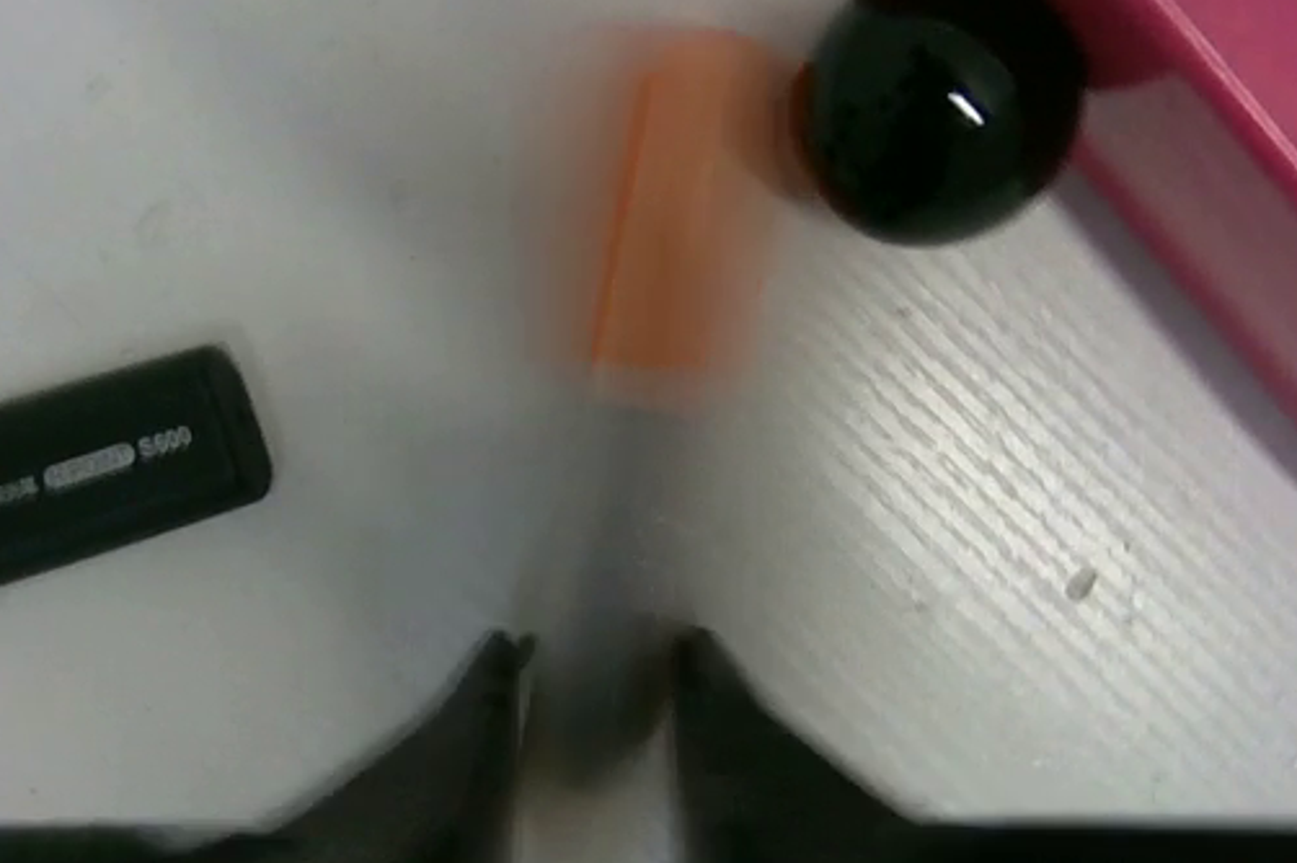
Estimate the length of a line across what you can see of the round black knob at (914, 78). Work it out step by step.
Real size ≈ 2.7 cm
Opposite edges: (846, 10), (1030, 194)
Size in the image = √((1030 - 846)² + (194 - 10)²) = 260 px
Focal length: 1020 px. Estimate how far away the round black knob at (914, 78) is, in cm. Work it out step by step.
Depth = focal length × real size / size in the image = 1020 × 2.7 / 260 = 10.6 cm
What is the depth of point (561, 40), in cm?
13.6
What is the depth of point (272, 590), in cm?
15.7
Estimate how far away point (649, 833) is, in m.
0.156
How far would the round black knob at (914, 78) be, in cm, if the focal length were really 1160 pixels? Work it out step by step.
Depth = focal length × real size / size in the image = 1160 × 2.7 / 260 = 12.0 cm
